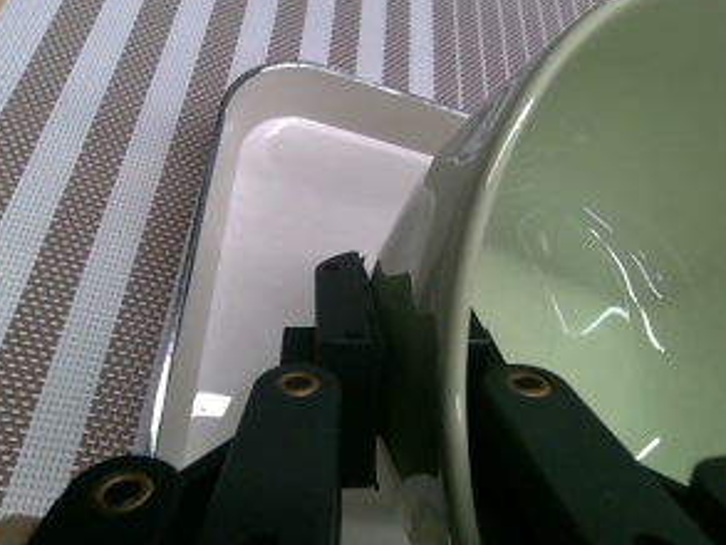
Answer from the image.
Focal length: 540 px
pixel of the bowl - (675, 221)
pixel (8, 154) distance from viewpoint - 13.8 centimetres.
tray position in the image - (303, 196)
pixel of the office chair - Office chair not found.
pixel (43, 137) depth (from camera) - 14.4 centimetres.
